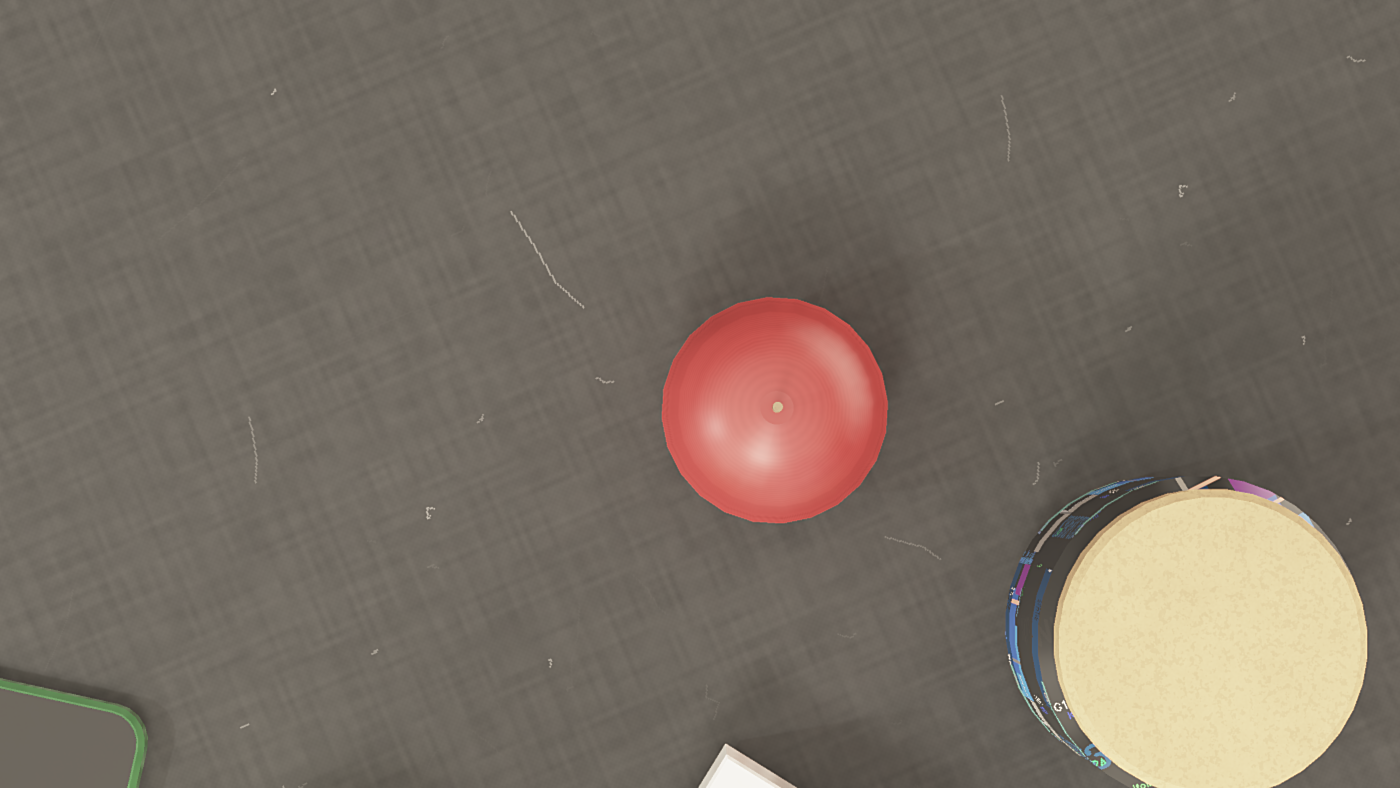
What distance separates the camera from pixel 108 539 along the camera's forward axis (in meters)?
0.88

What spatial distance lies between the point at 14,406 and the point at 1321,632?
360mm

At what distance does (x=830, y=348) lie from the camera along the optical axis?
2.739ft

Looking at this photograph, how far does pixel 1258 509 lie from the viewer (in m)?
0.77

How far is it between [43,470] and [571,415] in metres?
0.15

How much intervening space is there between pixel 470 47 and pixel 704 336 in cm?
11.2

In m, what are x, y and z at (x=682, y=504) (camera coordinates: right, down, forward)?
(-0.005, 0.030, 0.882)

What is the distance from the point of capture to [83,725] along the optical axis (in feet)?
2.86

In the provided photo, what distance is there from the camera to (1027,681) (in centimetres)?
83.7

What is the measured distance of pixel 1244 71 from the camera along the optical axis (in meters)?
0.89

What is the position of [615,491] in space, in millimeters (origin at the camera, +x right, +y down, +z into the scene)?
(-23, 27, 882)

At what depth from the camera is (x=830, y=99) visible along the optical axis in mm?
886

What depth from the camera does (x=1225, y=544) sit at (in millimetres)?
772

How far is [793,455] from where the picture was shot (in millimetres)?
829

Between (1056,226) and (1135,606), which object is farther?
(1056,226)

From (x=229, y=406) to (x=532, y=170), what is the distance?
106mm

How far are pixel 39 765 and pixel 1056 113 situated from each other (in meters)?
0.33

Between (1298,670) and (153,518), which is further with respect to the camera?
(153,518)

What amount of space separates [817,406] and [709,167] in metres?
0.09

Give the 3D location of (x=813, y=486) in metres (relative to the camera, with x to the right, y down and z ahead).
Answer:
(0.030, 0.024, 0.835)

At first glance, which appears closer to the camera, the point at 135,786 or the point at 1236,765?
the point at 1236,765
